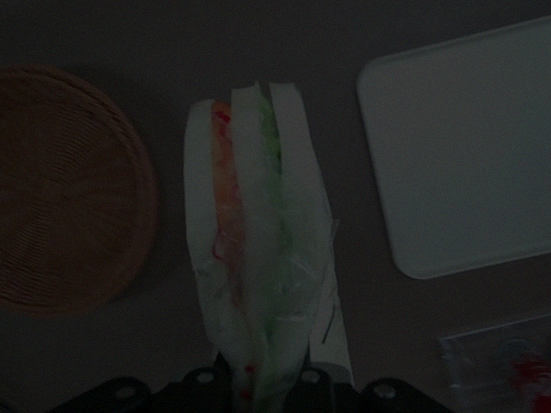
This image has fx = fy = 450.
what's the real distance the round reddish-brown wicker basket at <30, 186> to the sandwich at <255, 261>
approximately 534mm
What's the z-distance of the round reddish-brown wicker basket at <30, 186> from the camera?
approximately 568mm
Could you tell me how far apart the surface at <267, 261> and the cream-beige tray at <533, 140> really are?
approximately 483mm
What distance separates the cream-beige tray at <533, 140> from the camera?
approximately 493mm
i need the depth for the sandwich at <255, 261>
approximately 124mm
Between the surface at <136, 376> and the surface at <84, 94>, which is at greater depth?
the surface at <136, 376>
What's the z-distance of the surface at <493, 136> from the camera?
approximately 498mm
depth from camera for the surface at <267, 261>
approximately 124mm
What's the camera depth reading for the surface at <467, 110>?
approximately 496mm
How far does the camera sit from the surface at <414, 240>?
approximately 528mm
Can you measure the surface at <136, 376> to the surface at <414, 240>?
approximately 405mm
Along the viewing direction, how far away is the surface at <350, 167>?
approximately 527mm
